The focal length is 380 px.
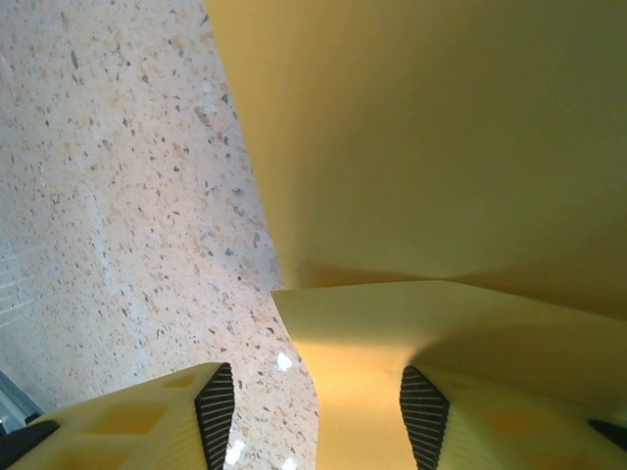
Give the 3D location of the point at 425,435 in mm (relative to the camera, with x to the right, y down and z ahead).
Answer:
(23, 41, 79)

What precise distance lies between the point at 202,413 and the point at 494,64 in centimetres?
7.9

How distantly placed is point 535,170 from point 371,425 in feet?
0.254

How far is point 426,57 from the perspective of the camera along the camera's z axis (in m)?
0.065

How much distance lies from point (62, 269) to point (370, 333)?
0.186 metres

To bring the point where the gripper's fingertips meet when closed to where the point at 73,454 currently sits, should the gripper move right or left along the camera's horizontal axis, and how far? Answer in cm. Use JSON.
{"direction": "left", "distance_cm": 3.8}

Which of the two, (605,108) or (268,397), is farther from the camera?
(268,397)

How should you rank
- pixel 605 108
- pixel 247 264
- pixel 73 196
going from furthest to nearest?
pixel 73 196 → pixel 247 264 → pixel 605 108

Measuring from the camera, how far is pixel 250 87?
8.9cm

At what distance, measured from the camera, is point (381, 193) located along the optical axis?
78 millimetres

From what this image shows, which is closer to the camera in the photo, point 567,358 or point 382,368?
point 567,358

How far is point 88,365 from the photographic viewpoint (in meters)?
0.235

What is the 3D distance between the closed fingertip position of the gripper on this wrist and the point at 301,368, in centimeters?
2.3

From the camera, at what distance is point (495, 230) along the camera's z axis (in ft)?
0.222

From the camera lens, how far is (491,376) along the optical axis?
7.7cm

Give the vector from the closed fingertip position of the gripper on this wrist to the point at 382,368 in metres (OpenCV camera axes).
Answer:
(0.015, -0.003, 0.000)

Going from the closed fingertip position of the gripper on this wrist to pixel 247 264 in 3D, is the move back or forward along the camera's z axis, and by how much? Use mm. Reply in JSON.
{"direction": "forward", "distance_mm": 19}

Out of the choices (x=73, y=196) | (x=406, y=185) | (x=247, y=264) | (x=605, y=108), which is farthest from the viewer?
(x=73, y=196)

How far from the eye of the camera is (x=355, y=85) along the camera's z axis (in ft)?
0.242

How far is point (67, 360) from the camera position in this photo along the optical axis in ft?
0.848

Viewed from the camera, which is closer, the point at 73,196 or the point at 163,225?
the point at 163,225

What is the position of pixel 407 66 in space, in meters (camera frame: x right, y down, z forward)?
(0.016, -0.031, 0.067)

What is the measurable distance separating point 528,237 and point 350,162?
36 millimetres

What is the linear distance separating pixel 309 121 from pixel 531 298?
0.055 meters

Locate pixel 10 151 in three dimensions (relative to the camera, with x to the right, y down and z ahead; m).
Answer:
(-0.150, -0.043, 0.187)

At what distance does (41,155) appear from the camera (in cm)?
16.8

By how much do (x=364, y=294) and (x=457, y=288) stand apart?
21 millimetres
